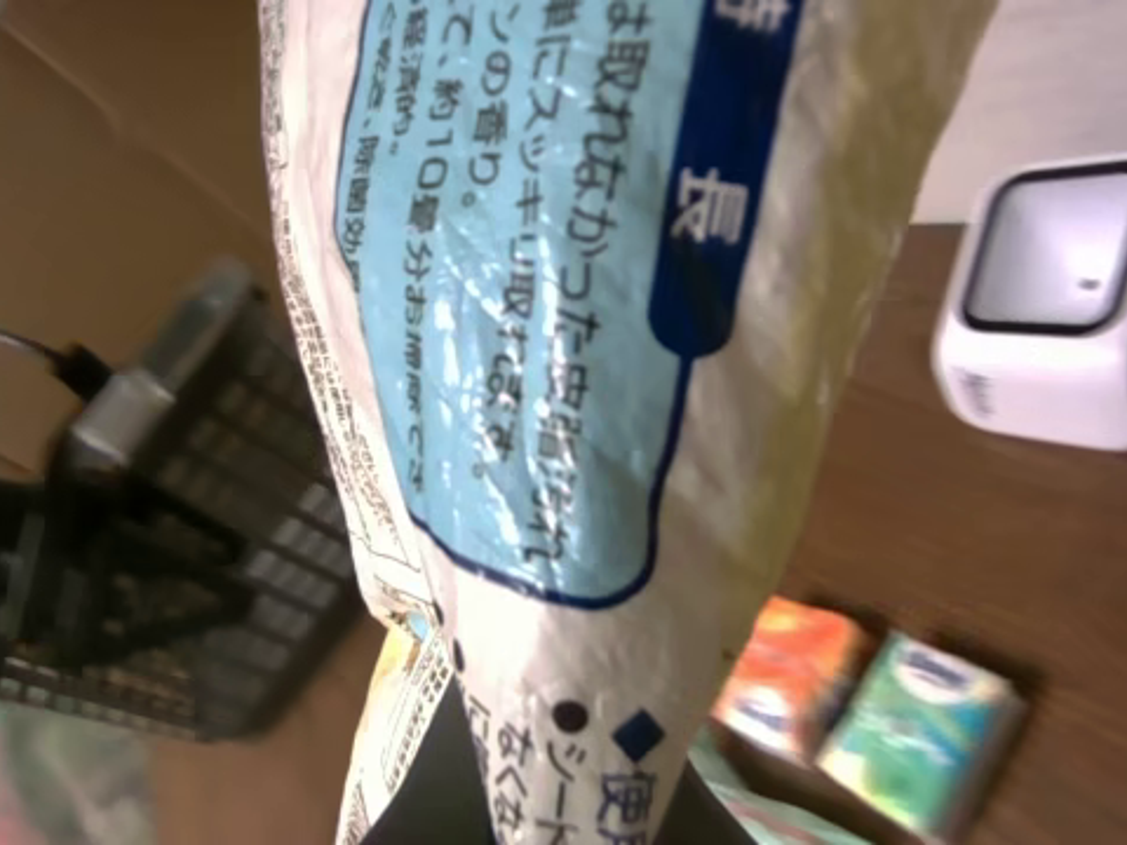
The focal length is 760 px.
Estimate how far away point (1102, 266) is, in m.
0.344
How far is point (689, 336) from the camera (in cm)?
6.6
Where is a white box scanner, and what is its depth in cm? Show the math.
Location: (1074, 235)
Edges: (1035, 437), (1081, 161)
Apparent span = sqrt((1081 - 1035)^2 + (437 - 161)^2) = 280 px
True span ≈ 13.4 cm
Distance = focal length * true span / apparent span = 760 * 13.4 / 280 = 36.4 cm
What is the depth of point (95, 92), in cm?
83.9
